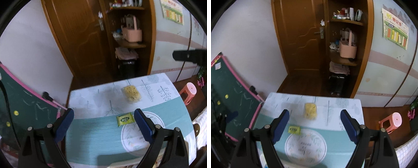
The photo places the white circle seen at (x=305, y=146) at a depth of 30.0 centimeters.
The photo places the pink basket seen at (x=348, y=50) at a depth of 68.1 centimeters.
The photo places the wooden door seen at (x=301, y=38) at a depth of 110.4 centimeters.
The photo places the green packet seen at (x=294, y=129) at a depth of 34.7 centimeters.
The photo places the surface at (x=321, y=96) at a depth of 132.8 centimeters.
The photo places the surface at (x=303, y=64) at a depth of 149.0 centimeters.
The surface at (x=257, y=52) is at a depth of 78.3 centimeters.
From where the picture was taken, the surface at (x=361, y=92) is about 86.8 centimeters away.
